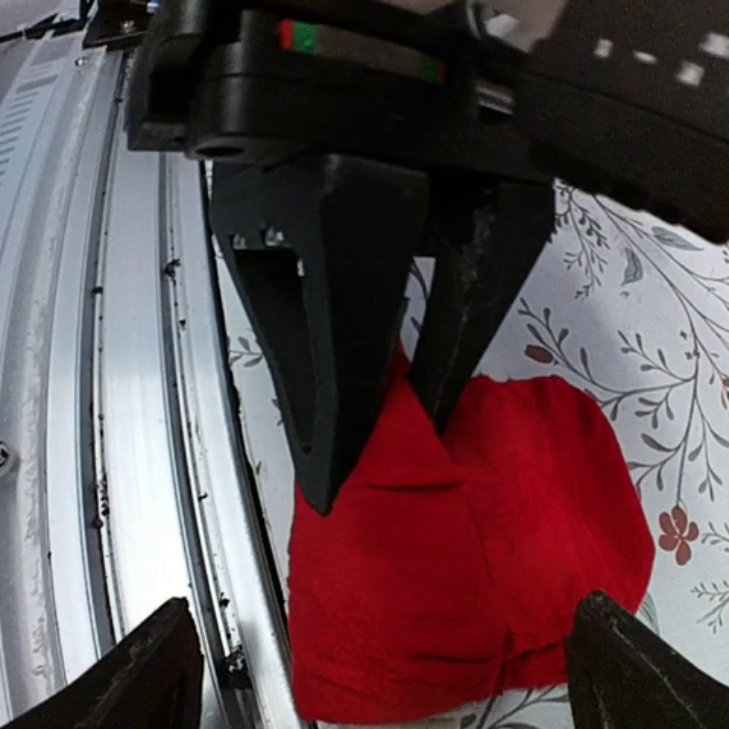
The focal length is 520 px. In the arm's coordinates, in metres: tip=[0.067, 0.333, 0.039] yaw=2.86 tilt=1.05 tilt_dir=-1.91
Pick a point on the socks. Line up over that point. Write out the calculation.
Socks: at (498, 518)
Going straight down, the gripper lands at: (386, 626)
Gap right in the picture ~ 0.033 m
Gap up in the picture ~ 0.030 m
Picture right, in the arm's axes = (cos(yaw), sin(yaw)) = (cos(2.86), sin(2.86)) = (-0.961, 0.278)
Picture up, in the arm's axes = (-sin(yaw), cos(yaw)) = (-0.278, -0.961)
Move = gap right * picture right + gap up * picture up = 0.033 * (-0.961, 0.278) + 0.030 * (-0.278, -0.961) = (-0.040, -0.020) m
Target = tip + move = (0.067, 0.333) + (-0.040, -0.020) = (0.027, 0.313) m
Length of the move = sqrt((-0.040)**2 + (-0.020)**2) = 0.045 m
Lined up before the move (within 0.02 m)? 0.045 >= 0.02, so no
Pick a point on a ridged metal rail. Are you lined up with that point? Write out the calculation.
Ridged metal rail: at (120, 381)
Going straight down, the gripper lands at: (386, 626)
Gap right in the picture ~ -0.080 m
Gap up in the picture ~ 0.072 m
Picture right, in the arm's axes = (cos(yaw), sin(yaw)) = (cos(2.86), sin(2.86)) = (-0.961, 0.278)
Picture up, in the arm's axes = (-sin(yaw), cos(yaw)) = (-0.278, -0.961)
Move = gap right * picture right + gap up * picture up = -0.080 * (-0.961, 0.278) + 0.072 * (-0.278, -0.961) = (0.057, -0.091) m
Target = tip + move = (0.067, 0.333) + (0.057, -0.091) = (0.124, 0.242) m
Length of the move = sqrt(0.057**2 + (-0.091)**2) = 0.107 m
Lined up (within 0.02 m)? 0.107 >= 0.02, so no
